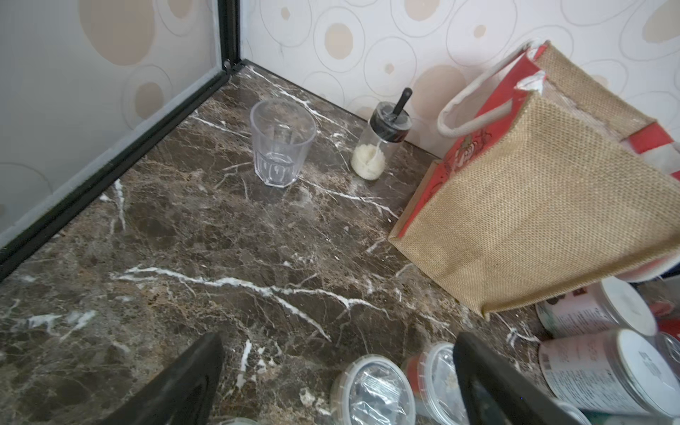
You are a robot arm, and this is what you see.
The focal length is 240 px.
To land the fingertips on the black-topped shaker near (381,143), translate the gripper 7 cm right, 1 cm up and 31 cm forward.
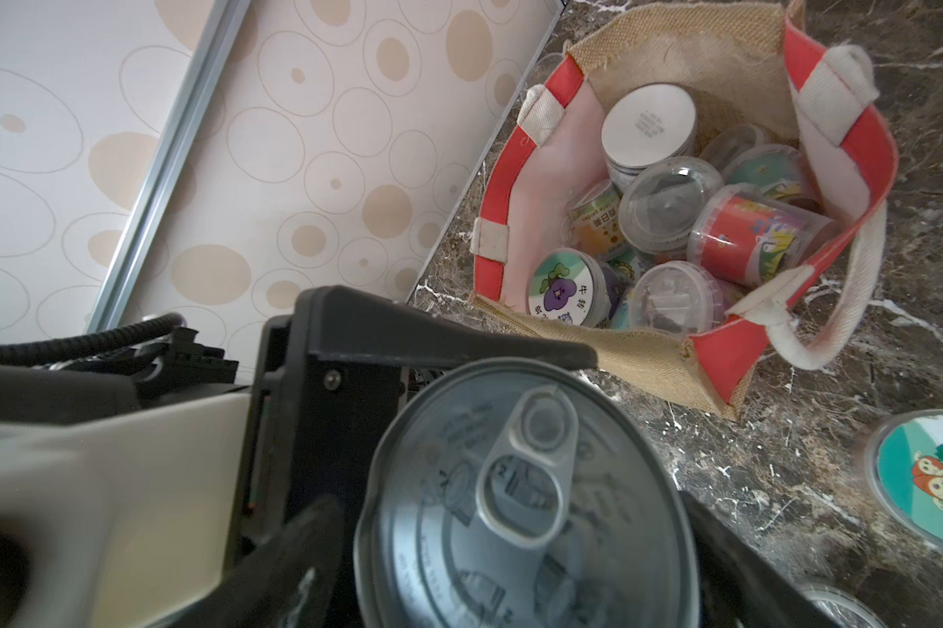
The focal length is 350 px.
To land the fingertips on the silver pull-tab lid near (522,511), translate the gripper 0 cm right, 2 cm up and 1 cm back.
